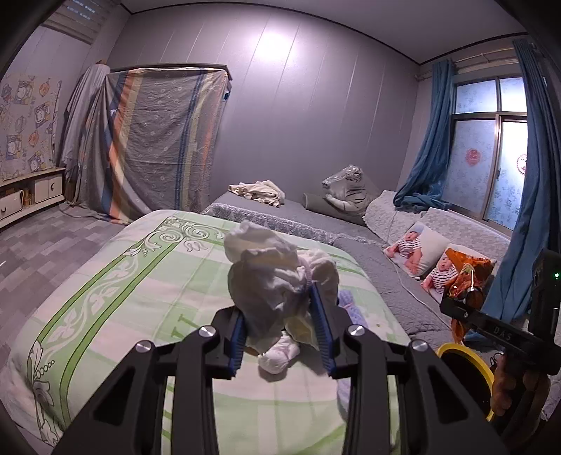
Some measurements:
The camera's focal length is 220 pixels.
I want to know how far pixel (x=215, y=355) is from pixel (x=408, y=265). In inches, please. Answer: Just about 55 in.
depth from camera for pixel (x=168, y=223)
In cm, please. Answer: Looks like 58 cm.
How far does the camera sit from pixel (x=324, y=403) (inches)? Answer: Roughly 8 in from the viewpoint.
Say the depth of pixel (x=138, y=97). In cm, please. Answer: 142 cm or so.
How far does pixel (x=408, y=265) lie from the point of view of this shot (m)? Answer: 1.19 m from the camera.
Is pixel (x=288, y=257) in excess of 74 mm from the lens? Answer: yep
